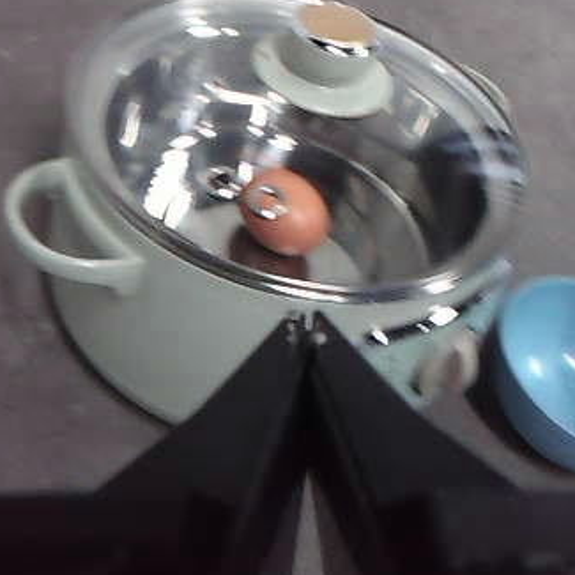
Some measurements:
Q1. Which lateral direction increases the gripper's distance from the brown egg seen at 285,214?
A1. right

Q2. Suppose the gripper extends 0.17 m forward. Do the fingertips end up beyond the point level with the brown egg? Reply YES or NO.
A2. NO

Q3. Looking through the camera, how would the lid seen at 211,91 have to move, left/right, up/down and forward/back, to end up at the brown egg seen at 285,214? Give it in meters.
A3. 0.044 m to the right / 0.071 m down / 0.027 m back

